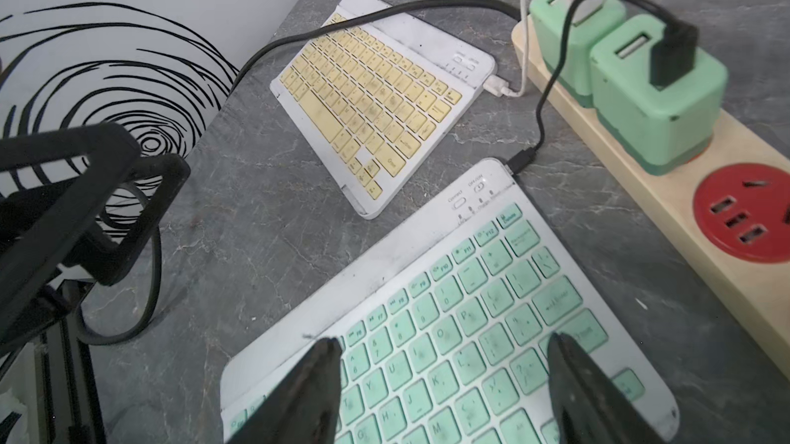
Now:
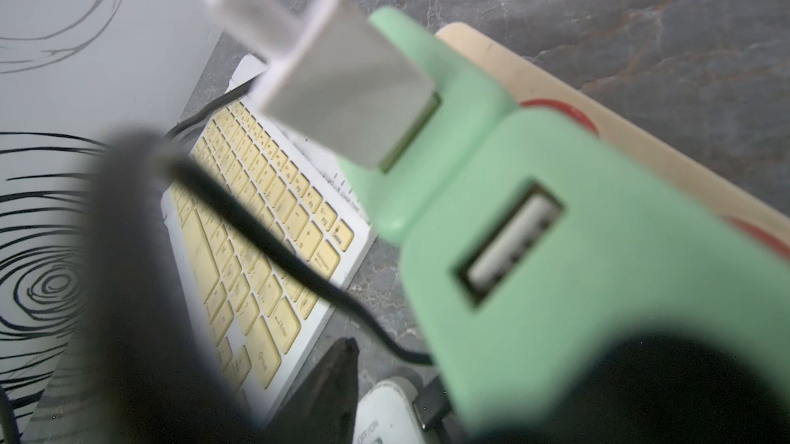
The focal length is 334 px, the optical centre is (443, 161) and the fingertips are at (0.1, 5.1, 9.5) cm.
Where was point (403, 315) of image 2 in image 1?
[495, 134]
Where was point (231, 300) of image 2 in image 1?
[357, 138]
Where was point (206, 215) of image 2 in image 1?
[324, 92]
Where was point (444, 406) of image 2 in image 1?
[524, 164]
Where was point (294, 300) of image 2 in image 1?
[415, 132]
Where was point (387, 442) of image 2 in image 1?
[488, 182]
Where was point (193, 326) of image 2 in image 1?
[319, 155]
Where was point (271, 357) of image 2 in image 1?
[398, 160]
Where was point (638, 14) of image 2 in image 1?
out of view
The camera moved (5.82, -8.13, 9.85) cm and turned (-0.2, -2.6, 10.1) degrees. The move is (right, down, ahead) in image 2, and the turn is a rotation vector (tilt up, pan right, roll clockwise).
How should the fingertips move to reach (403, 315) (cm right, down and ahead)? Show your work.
Same point in image 1: (495, 134)
Lens distortion: small
Corrected for the turn = (495, 134) rotated by (0.2, 2.6, -10.1) degrees = (505, 123)
Shift in y = 123 - 315 = -192 px
Pixels from centre = 123 - 161 = -38 px
Depth = (focal length * move down - pixels from centre * move ahead) / shift = (334 * (-8.13) - (-38) * 9.85) / (-192) = (-2715.42 - (-374.3)) / (-192) = -2341.12 / (-192) = 12.2 cm
Right of the camera ≈ -1.5 cm
Down from the camera ≈ 5.3 cm
From the fingertips = (right, down, depth) - fingertips = (-1.5, 5.3, 12.2) - (0.1, 5.1, 9.5) = (-1.6, 0.2, 2.7) cm
Between the fingers? no
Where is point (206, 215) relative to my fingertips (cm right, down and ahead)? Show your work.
Same point in image 1: (324, 92)
Lens distortion: small
Corrected for the turn = (324, 92) rotated by (0.2, 2.6, -10.1) degrees = (331, 112)
Shift in x = 331 - 206 = 125 px
Pixels from centre = 331 - 443 = -112 px
Depth = (focal length * move right - pixels from centre * move ahead) / shift = (334 * 5.82 - (-112) * 9.85) / 125 = (1943.88 - (-1103.2)) / 125 = 3047.08 / 125 = 24.4 cm
Right of the camera ≈ -17.4 cm
Down from the camera ≈ 3.6 cm
From the fingertips = (right, down, depth) - fingertips = (-17.4, 3.6, 24.4) - (0.1, 5.1, 9.5) = (-17.5, -1.5, 14.9) cm
Between the fingers? no
